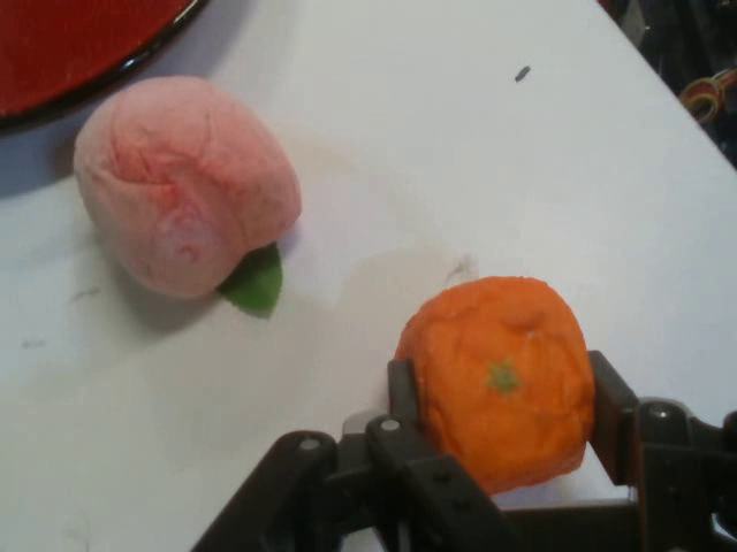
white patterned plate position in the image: Not visible.
camera range to point x=168, y=237: 214 mm.
depth at point x=298, y=303: 257 mm.
the pink peach range from camera: 209 mm.
